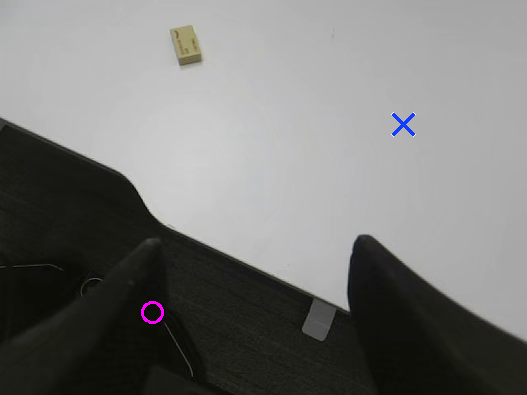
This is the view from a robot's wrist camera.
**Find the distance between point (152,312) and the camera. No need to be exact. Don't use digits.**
ten centimetres

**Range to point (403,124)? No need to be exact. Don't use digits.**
thirty-six centimetres

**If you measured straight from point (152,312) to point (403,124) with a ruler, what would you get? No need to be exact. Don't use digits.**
thirty-one centimetres

